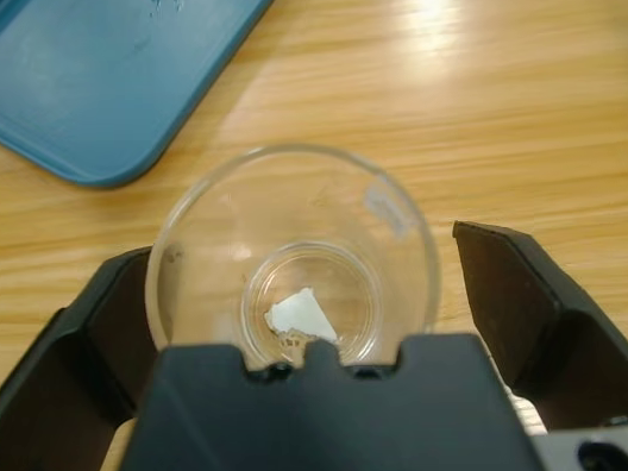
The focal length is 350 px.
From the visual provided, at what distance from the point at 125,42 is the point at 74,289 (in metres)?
0.146

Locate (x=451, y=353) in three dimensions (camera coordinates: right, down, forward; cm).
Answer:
(2.2, 1.9, 5.5)

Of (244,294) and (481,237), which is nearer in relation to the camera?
(481,237)

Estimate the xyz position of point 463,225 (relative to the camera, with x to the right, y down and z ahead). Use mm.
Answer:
(48, -3, 114)

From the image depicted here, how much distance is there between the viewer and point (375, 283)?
16.2 centimetres

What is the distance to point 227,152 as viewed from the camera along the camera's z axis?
7.61 inches

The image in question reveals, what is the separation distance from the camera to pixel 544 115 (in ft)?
0.629

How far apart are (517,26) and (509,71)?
3.3 cm

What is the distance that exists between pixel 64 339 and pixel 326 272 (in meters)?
0.114

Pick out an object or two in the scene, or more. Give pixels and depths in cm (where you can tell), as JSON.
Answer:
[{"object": "clear empty glass cup", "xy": [293, 281]}, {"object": "blue tray", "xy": [104, 57], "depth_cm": 21.4}]

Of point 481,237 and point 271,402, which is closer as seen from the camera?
point 271,402

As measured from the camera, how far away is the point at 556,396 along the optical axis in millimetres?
76

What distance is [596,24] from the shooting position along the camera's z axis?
21.0 cm

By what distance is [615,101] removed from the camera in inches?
7.59

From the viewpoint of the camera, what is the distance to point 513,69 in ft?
0.663

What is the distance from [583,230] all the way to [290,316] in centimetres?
14.7

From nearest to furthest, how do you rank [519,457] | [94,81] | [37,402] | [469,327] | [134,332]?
1. [519,457]
2. [37,402]
3. [134,332]
4. [469,327]
5. [94,81]

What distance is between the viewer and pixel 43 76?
21.1 cm
